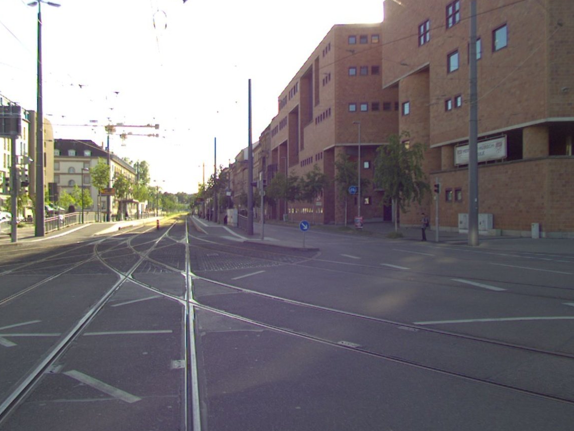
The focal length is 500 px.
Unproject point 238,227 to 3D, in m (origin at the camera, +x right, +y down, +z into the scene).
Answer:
(-3.69, 0.87, 37.09)

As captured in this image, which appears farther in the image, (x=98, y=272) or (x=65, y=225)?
(x=65, y=225)

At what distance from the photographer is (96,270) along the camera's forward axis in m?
10.6

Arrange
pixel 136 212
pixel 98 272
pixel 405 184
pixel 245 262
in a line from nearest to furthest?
pixel 98 272
pixel 245 262
pixel 405 184
pixel 136 212

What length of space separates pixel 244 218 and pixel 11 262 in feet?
78.9

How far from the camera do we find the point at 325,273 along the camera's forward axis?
10355 mm

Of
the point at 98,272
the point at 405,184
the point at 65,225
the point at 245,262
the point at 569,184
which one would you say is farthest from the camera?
the point at 65,225

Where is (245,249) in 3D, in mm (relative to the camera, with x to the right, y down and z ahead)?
(-1486, 1154, 17525)

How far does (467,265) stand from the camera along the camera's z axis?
12.8 m

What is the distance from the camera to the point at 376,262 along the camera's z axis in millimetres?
13151

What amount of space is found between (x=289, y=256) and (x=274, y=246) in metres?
4.05

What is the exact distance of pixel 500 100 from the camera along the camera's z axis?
3291 centimetres

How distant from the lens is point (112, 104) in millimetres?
19424

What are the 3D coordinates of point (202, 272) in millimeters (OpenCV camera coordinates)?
(-1840, 1186, 10770)

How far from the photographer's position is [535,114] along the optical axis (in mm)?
30136

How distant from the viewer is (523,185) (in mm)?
31159

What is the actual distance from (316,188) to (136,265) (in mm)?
40882

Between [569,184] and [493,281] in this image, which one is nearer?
[493,281]

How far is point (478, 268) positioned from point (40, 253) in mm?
12560

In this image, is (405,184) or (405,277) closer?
(405,277)

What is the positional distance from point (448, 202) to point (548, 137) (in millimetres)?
9202

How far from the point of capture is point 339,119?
54516mm

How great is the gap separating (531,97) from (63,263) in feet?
91.8
